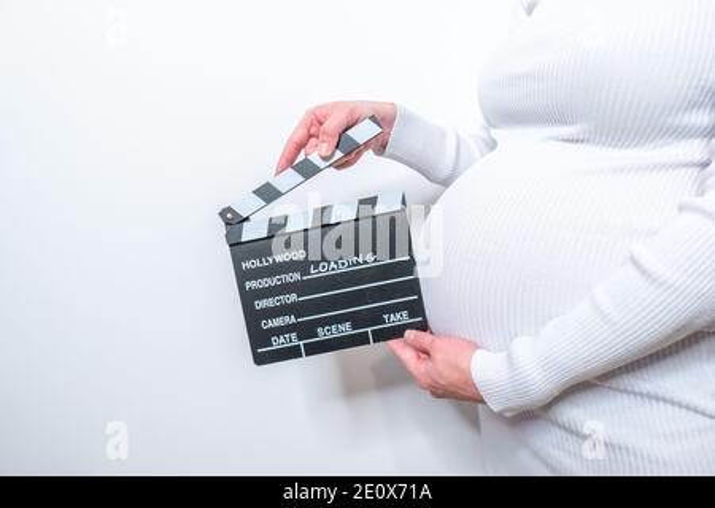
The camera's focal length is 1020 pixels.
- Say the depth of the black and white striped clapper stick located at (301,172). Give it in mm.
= 1003
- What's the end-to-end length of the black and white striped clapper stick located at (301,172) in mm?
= 180
